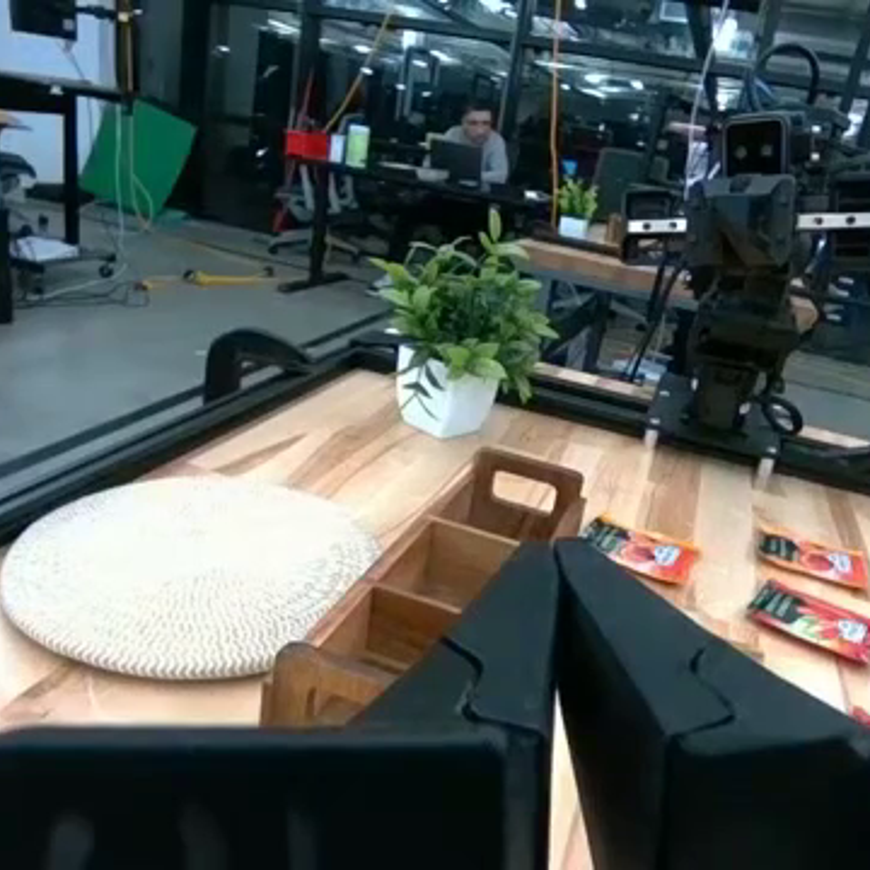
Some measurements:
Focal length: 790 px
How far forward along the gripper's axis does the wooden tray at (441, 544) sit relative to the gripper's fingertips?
288 millimeters ahead.
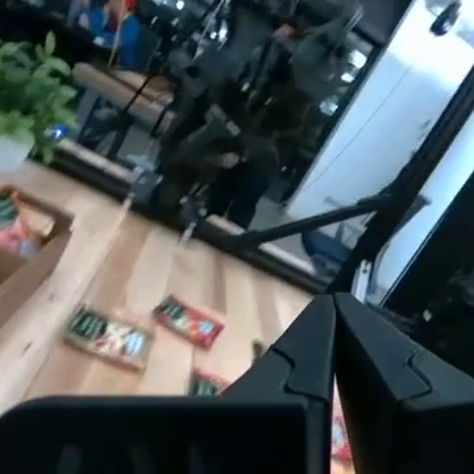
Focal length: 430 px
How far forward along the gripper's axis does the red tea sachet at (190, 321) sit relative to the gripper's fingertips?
338 millimeters ahead.
